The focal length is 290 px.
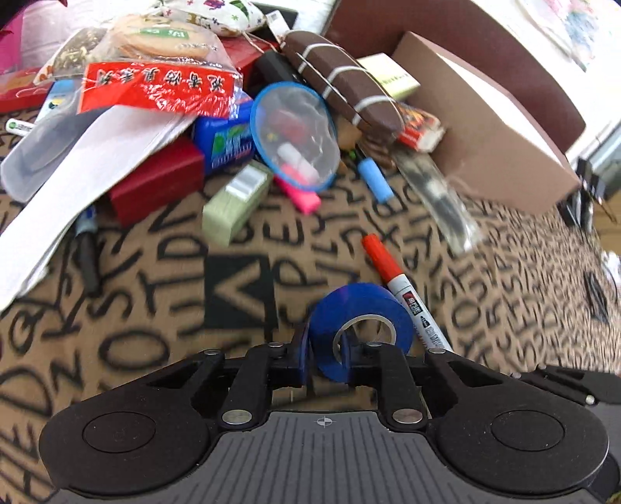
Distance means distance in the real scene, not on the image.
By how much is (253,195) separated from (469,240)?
23.1 centimetres

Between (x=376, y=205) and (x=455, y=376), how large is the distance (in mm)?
219

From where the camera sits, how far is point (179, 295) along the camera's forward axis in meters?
0.161

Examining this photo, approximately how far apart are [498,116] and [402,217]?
160 mm

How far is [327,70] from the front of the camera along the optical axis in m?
0.214

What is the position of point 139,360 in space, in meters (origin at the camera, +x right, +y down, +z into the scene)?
(-0.102, 0.054, 0.132)

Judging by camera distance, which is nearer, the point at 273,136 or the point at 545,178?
the point at 273,136

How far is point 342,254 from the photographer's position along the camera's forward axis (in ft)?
0.743

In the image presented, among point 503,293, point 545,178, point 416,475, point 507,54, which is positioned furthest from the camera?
point 507,54

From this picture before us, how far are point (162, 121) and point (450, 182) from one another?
0.309 metres

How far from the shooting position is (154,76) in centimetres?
12.7

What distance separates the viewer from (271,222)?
0.705ft

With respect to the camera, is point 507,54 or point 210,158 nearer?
point 210,158

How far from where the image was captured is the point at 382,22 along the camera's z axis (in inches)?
13.30

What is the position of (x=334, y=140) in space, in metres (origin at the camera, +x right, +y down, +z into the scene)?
(0.012, -0.112, 0.248)

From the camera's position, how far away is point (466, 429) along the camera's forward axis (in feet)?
0.169

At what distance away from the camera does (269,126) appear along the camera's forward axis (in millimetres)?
198

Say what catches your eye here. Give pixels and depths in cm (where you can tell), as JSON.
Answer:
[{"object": "brown cardboard box", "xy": [485, 128], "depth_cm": 25.6}, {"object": "clear packet", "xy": [438, 197]}, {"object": "blue tube", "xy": [374, 180], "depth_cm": 27.4}, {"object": "blue tape roll", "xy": [361, 306], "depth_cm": 14.4}, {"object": "green box", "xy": [236, 201], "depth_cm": 18.4}, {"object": "marker", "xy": [403, 294]}]
